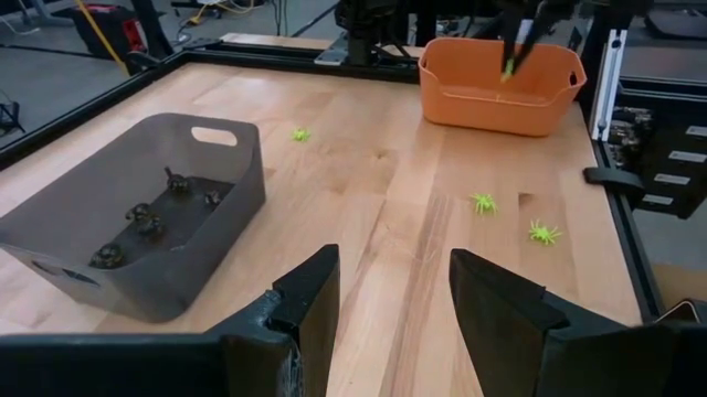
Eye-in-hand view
- Distance between end-effector fingertips and the dark grey tray at (60, 226), in cm?
- around 33.5 cm
- If the gripper moves 50 cm in the direction it points, is it still short of the green spider at (544, 235), or not?
- no
- How far left or right of the fingertips is the green spider at (544, 235), in cm?
- right by 17.2 cm
